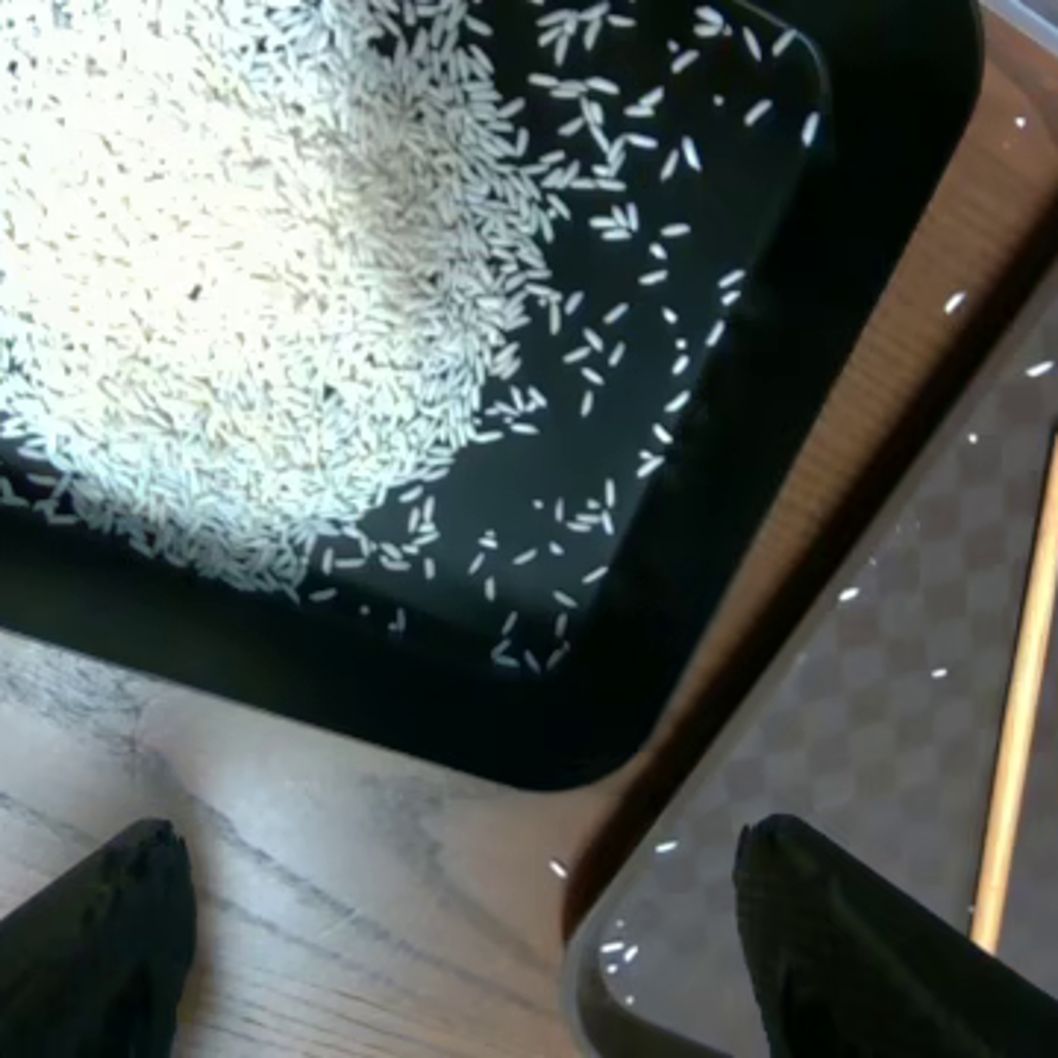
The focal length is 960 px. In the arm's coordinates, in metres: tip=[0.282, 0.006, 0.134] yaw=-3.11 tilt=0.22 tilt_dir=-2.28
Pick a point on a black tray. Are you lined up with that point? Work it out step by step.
Black tray: pixel (797, 210)
Going straight down, the gripper lands at: (365, 501)
Offset right in the image: about 0.101 m
Offset up in the image: about 0.068 m
Image right, in the arm's axes = (cos(yaw), sin(yaw)) = (cos(-3.11), sin(-3.11)) = (-1.000, -0.032)
Image up, in the arm's axes = (-sin(yaw), cos(yaw)) = (0.032, -1.000)
Move = offset right * image right + offset up * image up = 0.101 * (-1.000, -0.032) + 0.068 * (0.032, -1.000) = (-0.099, -0.071) m
Goal = tip + move = (0.282, 0.006) + (-0.099, -0.071) = (0.183, -0.065) m
Length of the move = sqrt((-0.099)^2 + (-0.071)^2) = 0.122 m
Lined up (within 0.02 m)? 0.122 >= 0.02, so no
